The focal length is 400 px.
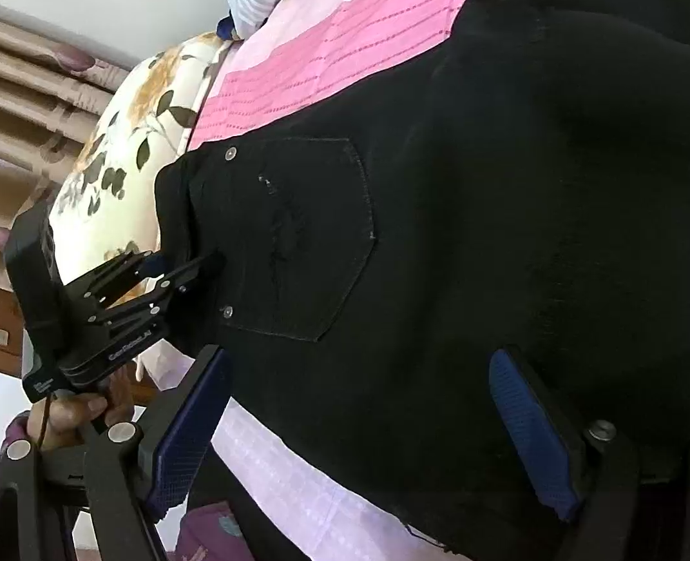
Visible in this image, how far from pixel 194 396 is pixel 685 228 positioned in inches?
5.15

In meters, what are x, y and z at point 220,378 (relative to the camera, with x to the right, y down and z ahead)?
(-0.034, 0.027, 0.103)

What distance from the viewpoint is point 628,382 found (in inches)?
3.31

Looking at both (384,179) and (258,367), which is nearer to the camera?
(384,179)

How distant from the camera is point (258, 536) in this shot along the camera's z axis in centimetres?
23.8

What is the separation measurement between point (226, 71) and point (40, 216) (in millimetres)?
432

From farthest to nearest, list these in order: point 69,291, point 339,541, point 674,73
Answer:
point 69,291 > point 339,541 > point 674,73

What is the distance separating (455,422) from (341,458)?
5.9 cm

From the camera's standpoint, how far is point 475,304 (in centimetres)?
12.9

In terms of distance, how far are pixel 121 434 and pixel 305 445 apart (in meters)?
0.12

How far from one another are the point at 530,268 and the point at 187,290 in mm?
232

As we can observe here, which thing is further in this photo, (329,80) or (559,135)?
(329,80)

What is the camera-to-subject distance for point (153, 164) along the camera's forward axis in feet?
1.84

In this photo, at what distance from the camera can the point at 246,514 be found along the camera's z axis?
25.2 cm

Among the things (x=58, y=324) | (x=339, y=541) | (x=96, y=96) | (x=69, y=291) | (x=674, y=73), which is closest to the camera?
(x=674, y=73)

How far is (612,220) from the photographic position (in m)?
0.09

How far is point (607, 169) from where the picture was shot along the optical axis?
95mm

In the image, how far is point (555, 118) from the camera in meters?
0.11

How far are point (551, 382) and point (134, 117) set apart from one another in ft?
2.41

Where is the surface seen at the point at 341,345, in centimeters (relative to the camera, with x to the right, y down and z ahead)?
(-0.2, 2.9, 17.4)

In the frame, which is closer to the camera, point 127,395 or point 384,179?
point 384,179

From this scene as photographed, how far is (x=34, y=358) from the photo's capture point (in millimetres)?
191

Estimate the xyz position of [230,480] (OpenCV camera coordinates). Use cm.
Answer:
(-8.8, 15.5, 26.9)
